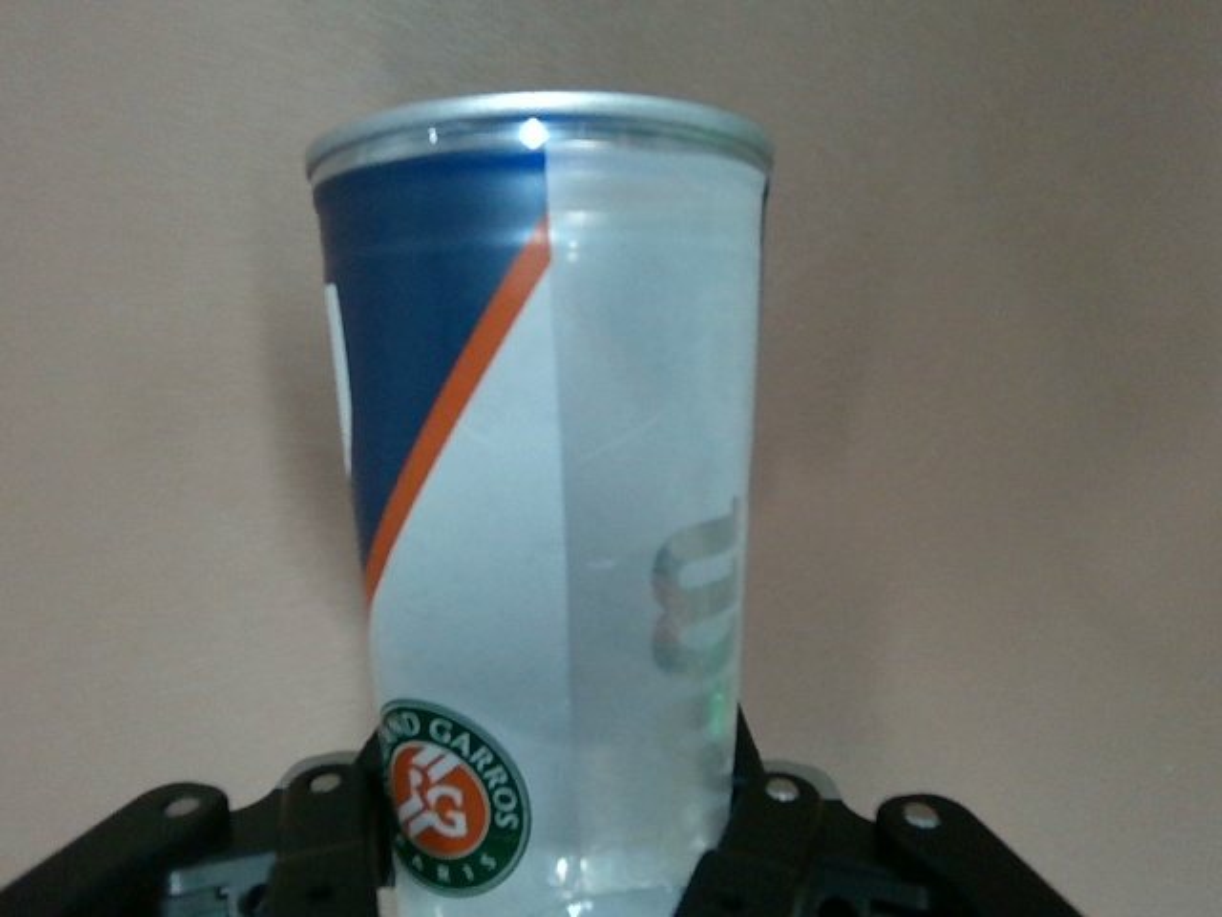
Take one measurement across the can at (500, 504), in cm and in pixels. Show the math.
Physical span ≈ 5.7 cm
Edge pixels: (354, 504), (745, 504)
Span in pixels = 745 - 354 = 391 px
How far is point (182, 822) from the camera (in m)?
0.10
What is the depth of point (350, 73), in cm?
16.0
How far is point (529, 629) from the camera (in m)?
0.10
